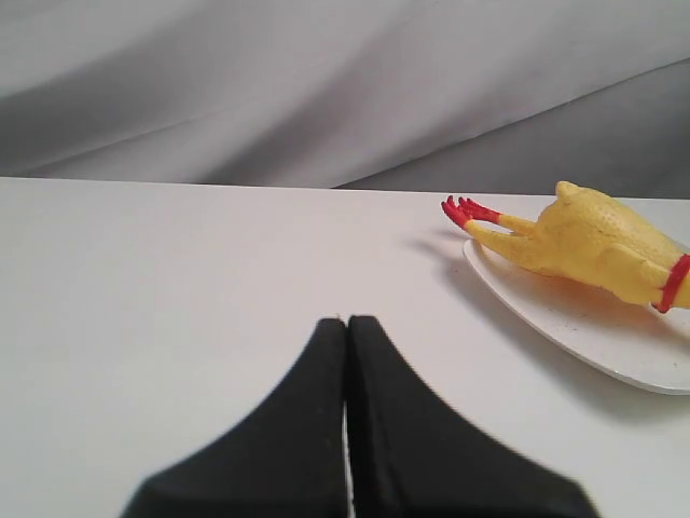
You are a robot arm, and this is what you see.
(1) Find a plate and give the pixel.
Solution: 562,324
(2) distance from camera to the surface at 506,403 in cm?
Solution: Approximately 36.4 centimetres.
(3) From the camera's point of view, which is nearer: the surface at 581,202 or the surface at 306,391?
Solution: The surface at 306,391.
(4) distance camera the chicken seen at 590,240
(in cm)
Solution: Approximately 43.5 centimetres.
